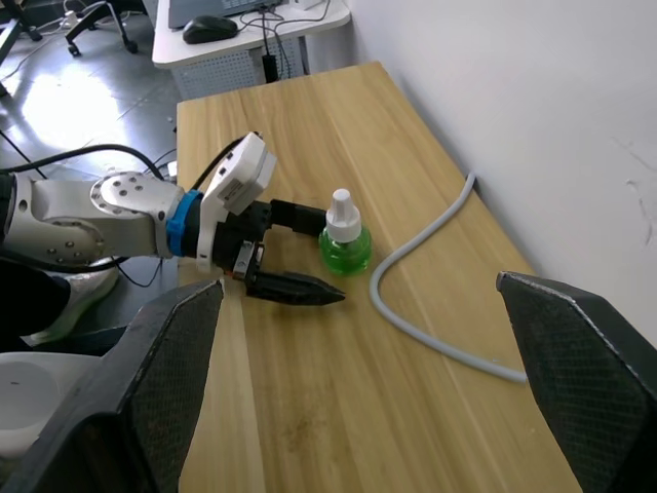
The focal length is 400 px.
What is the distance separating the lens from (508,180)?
14.07 inches

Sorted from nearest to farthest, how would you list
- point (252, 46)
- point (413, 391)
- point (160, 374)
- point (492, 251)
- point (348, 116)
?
point (160, 374)
point (413, 391)
point (492, 251)
point (348, 116)
point (252, 46)

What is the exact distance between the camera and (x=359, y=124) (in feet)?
1.56

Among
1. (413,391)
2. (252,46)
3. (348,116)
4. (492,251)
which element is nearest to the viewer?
(413,391)

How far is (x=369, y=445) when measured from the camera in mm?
264

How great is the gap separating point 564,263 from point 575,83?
131mm

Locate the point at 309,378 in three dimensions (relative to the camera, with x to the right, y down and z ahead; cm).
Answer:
(-1.4, 9.7, 29.6)

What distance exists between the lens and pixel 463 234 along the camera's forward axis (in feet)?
1.18

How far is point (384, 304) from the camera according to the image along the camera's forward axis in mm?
324

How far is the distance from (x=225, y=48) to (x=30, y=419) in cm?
66.1

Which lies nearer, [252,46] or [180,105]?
[180,105]

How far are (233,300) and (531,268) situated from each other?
25.3cm

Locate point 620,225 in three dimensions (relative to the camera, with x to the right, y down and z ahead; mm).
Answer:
(180, -13, 245)

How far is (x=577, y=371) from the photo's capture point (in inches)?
2.86

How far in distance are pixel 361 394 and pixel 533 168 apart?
0.22m

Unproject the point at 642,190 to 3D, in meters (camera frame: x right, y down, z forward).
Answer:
(0.178, -0.032, 0.225)

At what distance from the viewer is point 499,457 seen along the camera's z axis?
0.25 m

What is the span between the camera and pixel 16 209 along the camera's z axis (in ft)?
0.88

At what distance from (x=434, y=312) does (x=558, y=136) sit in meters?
0.16

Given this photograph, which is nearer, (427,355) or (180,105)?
(427,355)

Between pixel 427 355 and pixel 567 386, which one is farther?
pixel 427 355

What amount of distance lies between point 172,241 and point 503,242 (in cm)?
27.7

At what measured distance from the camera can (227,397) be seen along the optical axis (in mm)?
295
